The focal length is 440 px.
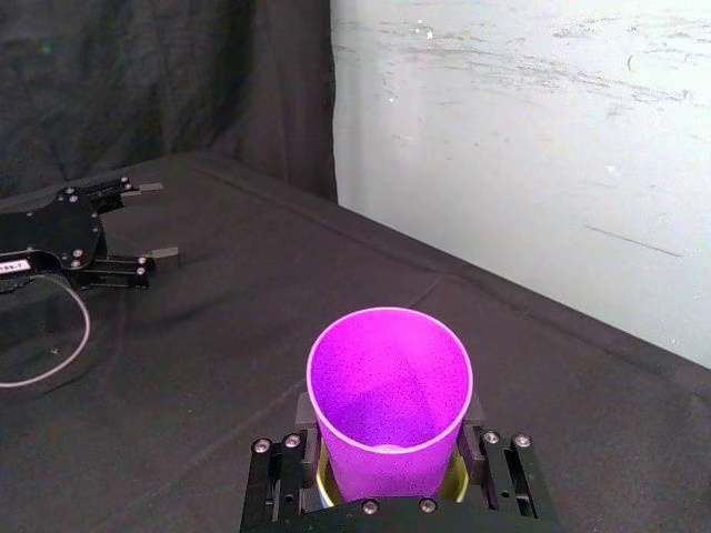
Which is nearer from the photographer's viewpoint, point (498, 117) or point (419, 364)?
point (419, 364)

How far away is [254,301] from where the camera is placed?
42.4 centimetres

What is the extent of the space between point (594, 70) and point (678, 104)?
10.3 cm

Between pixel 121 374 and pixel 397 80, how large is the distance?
65.2cm

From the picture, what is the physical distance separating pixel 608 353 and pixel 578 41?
15.88 inches

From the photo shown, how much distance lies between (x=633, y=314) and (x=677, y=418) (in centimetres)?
36.9

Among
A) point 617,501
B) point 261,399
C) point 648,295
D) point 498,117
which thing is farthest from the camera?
point 498,117

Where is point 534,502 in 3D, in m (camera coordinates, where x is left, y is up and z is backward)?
(-0.055, -0.072, -0.136)

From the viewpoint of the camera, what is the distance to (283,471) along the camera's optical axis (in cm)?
14.7

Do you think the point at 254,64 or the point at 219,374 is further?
the point at 254,64

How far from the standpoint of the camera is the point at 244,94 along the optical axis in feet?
2.616

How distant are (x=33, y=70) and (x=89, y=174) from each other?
0.163 meters

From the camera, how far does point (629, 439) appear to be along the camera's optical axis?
0.948 ft

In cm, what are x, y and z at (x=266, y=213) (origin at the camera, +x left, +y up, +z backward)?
(12.4, 7.9, -58.1)

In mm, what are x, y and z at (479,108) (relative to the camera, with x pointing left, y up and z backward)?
(-185, 256, -674)

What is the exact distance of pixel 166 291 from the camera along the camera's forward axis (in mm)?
442

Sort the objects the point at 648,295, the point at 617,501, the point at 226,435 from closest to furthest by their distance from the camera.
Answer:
the point at 617,501 < the point at 226,435 < the point at 648,295

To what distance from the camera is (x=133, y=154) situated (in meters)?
0.742

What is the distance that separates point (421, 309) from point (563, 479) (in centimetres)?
18.2

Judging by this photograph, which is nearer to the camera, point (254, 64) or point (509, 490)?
point (509, 490)

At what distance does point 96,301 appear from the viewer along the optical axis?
0.430 metres

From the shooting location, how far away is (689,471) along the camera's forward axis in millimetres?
269

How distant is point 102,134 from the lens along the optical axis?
0.695 metres
